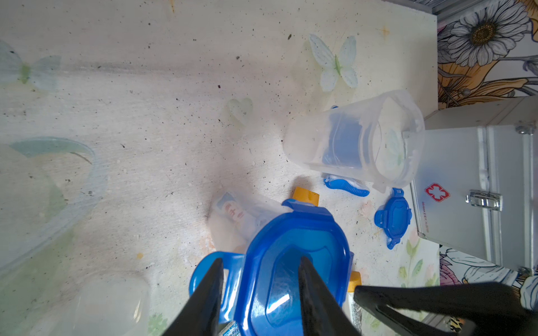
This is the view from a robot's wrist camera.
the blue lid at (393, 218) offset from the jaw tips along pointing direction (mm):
236
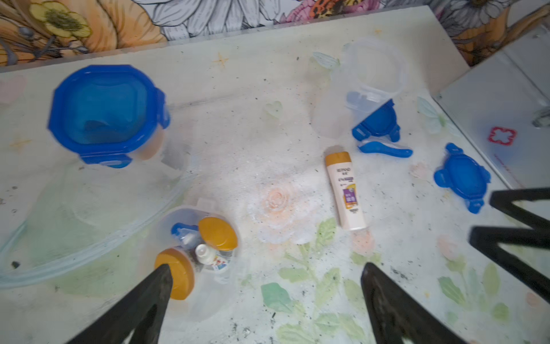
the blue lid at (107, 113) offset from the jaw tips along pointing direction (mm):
104
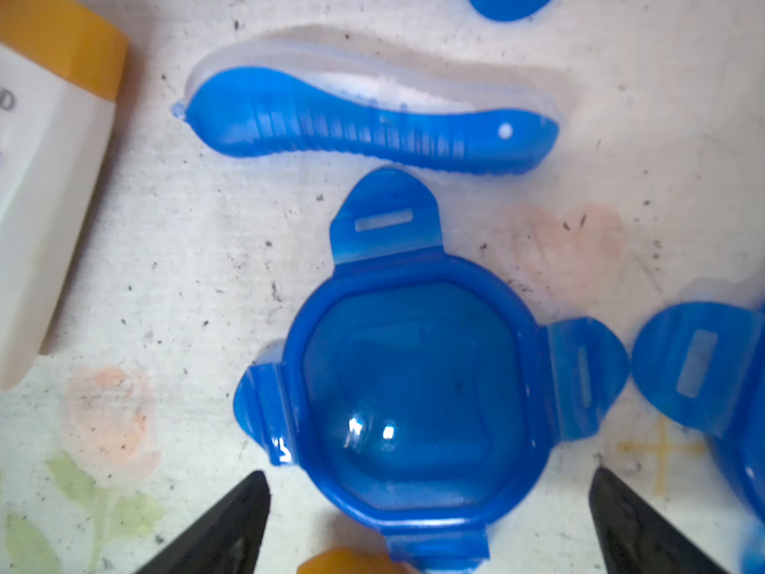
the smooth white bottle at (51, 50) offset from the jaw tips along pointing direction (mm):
46
